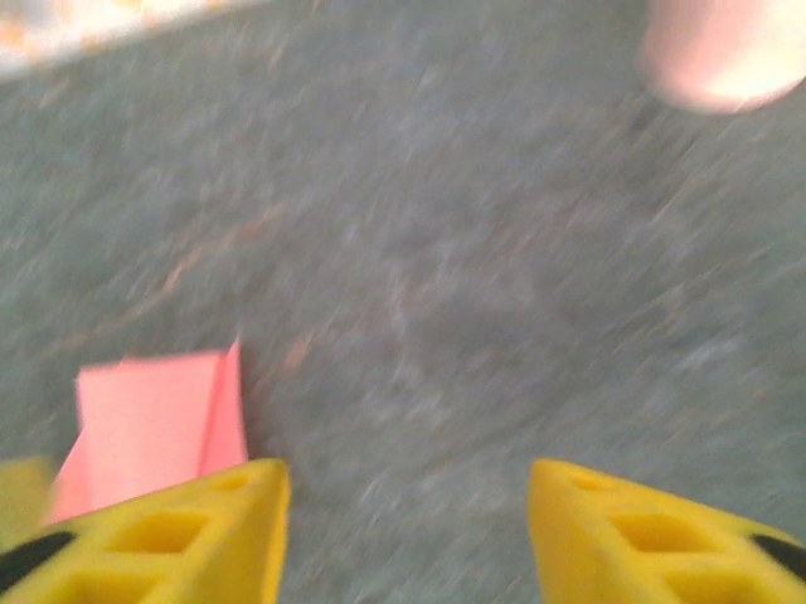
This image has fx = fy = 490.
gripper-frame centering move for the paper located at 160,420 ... 12.7 cm left / 9.4 cm down
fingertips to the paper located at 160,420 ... 20.4 cm
